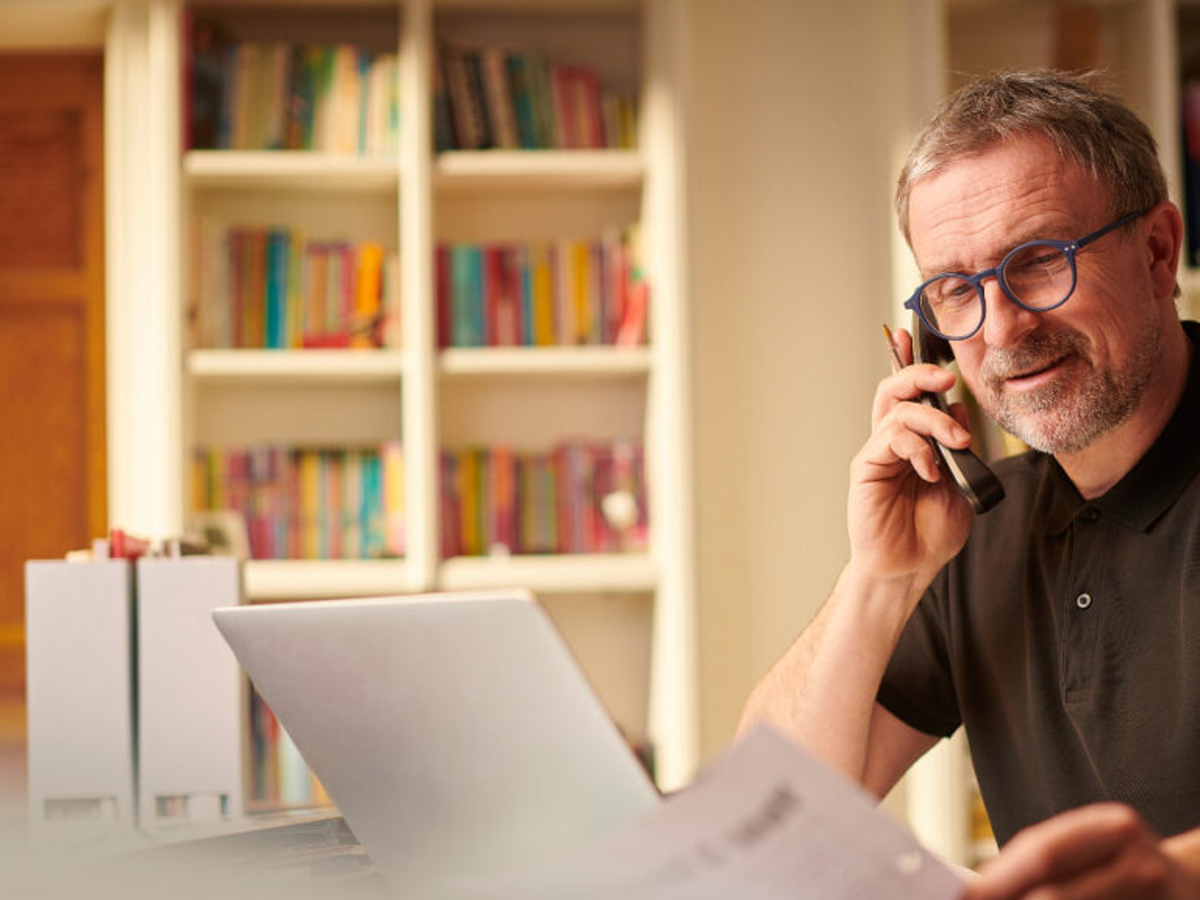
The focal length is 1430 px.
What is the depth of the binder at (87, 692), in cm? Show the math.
Edges: (79, 558), (82, 819)
Real size ≈ 22.7 cm
Apparent size = √((82 - 79)² + (819 - 558)²) = 261 px
Depth = focal length × real size / apparent size = 1430 × 22.7 / 261 = 124.4 cm
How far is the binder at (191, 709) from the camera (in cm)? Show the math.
Edges: (191, 556), (191, 824)
Real size ≈ 23.7 cm
Apparent size = 824 - 556 = 268 px
Depth = focal length × real size / apparent size = 1430 × 23.7 / 268 = 126.5 cm
